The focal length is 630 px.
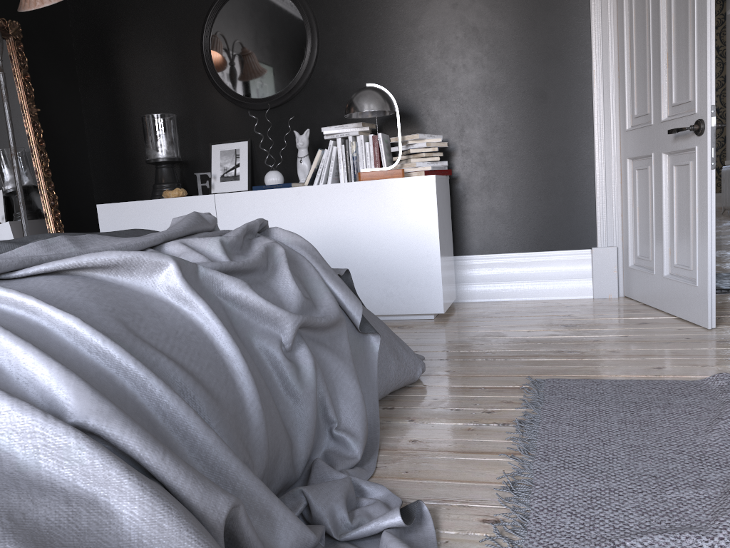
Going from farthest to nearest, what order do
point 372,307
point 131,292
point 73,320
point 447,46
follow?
point 447,46 > point 372,307 > point 131,292 > point 73,320

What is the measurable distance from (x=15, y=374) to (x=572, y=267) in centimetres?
376

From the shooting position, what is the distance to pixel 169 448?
116 cm

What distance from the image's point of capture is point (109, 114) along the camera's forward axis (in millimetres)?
5029

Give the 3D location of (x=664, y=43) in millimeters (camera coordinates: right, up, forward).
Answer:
(1602, 1300, 3377)

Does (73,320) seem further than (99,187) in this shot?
No

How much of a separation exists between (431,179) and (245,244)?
1824 mm

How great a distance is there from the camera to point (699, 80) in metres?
3.03

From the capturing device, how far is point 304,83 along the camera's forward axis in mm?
4530

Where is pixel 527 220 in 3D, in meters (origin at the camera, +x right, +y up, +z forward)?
(1.10, 0.45, 4.28)

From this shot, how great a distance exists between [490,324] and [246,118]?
243cm

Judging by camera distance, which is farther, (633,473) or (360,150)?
(360,150)

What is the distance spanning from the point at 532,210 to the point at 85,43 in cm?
369

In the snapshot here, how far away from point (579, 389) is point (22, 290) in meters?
1.90

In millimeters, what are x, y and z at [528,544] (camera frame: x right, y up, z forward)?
(359, -564, 1387)

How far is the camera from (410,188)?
150 inches

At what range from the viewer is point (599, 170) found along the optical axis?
13.4 ft

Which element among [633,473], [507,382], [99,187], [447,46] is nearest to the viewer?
[633,473]

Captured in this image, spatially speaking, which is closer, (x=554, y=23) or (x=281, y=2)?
(x=554, y=23)

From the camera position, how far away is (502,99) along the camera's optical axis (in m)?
4.21

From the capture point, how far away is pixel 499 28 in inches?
163

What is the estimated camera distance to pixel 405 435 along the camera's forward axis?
6.84ft

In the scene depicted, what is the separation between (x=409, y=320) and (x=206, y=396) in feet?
8.79
